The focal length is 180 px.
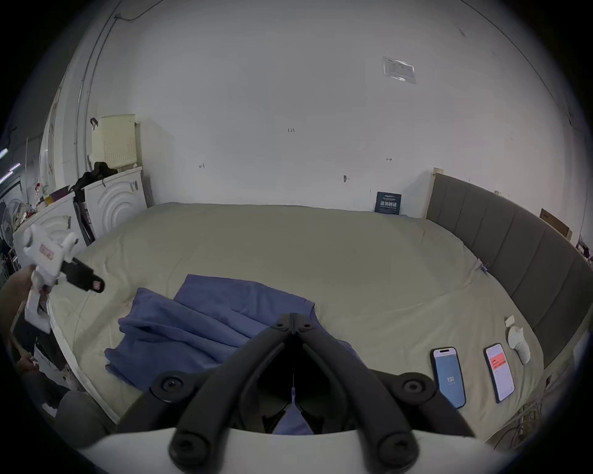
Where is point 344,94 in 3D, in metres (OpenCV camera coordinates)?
(0.281, -0.836, 0.782)

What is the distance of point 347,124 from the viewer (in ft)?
2.849

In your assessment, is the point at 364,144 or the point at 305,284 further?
the point at 364,144

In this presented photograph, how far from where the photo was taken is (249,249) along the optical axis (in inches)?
23.28

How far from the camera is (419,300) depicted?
0.367 meters

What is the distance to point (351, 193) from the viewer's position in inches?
41.49

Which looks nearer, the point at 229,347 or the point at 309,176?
the point at 229,347

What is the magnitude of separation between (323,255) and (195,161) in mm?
1129

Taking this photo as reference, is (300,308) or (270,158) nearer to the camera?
(300,308)

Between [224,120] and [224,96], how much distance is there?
173 millimetres

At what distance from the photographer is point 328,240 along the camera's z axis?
0.670 metres

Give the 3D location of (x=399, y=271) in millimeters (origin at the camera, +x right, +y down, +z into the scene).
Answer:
(323, 107, 484)

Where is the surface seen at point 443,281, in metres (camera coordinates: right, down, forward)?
(0.456, 0.136, 0.408)

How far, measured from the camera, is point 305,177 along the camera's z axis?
104.8 centimetres

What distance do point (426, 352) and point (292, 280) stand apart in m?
0.372

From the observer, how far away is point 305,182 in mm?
1061

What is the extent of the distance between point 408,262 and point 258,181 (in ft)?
3.147

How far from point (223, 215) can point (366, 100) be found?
1.074 meters

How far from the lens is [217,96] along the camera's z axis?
834 mm

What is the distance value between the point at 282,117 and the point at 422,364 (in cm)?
121.9

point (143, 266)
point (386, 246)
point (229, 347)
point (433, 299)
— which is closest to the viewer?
point (229, 347)

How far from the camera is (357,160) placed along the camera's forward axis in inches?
37.76

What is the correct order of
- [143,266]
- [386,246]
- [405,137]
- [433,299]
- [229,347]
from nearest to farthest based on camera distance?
[229,347], [433,299], [143,266], [386,246], [405,137]
